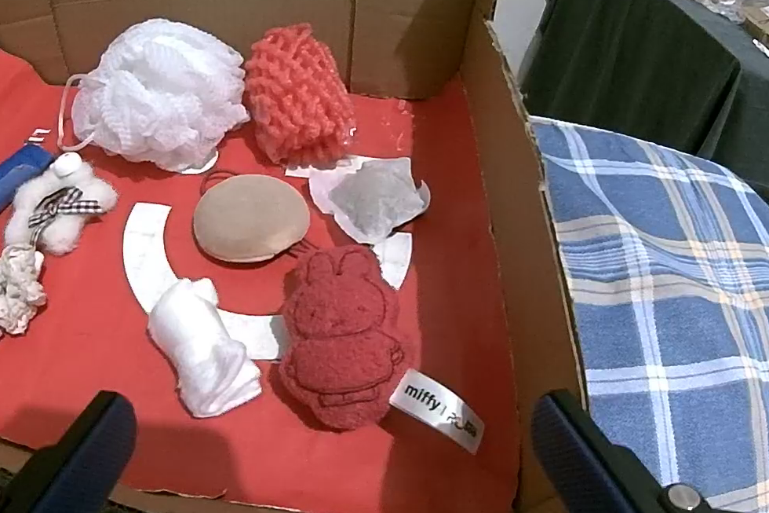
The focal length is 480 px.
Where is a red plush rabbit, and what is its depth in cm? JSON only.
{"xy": [343, 341], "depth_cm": 15.6}
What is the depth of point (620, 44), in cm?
71.4
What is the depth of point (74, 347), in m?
0.177
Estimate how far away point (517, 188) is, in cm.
16.5
